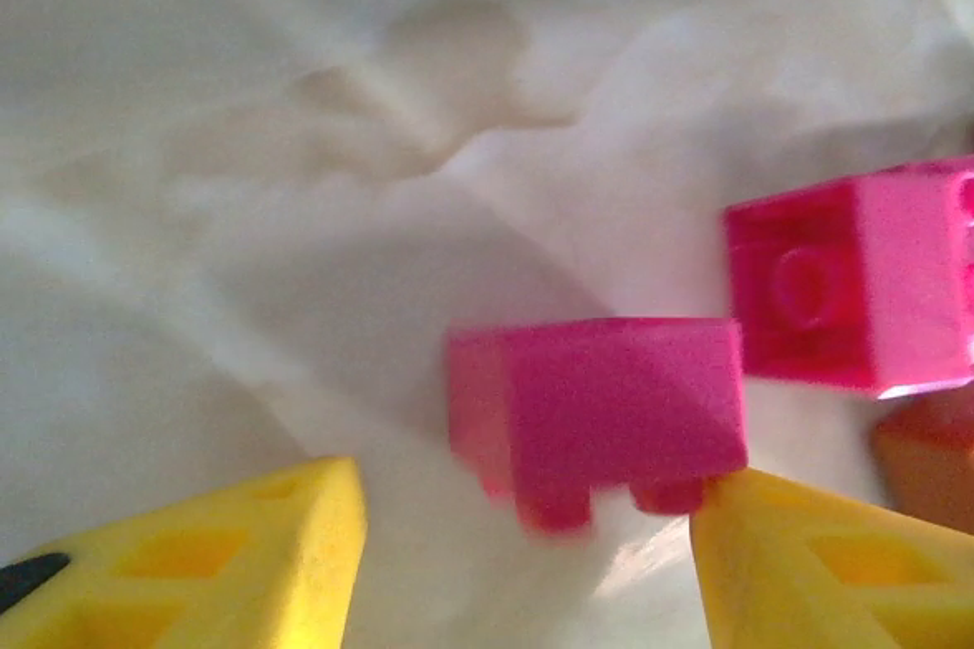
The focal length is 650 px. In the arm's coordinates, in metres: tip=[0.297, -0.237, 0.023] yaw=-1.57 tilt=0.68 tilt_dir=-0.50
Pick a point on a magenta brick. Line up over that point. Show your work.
Magenta brick: at (597, 409)
Where the gripper would land: (524, 494)
Error right in the picture ≈ 0.000 m
Error up in the picture ≈ 0.014 m
Picture right, in the arm's axes = (cos(yaw), sin(yaw)) = (cos(-1.57), sin(-1.57)) = (0.001, -1.000)
Picture up, in the arm's axes = (-sin(yaw), cos(yaw)) = (1.000, 0.001)
Move = error right × picture right + error up × picture up = 0.000 × (0.001, -1.000) + 0.014 × (1.000, 0.001) = (0.014, 0.000) m
Target = tip + move = (0.297, -0.237) + (0.014, 0.000) = (0.311, -0.237) m
Distance to move = √(0.014² + 0.000²) = 0.014 m
Lined up already (within 0.02 m)? 0.014 < 0.02, so yes
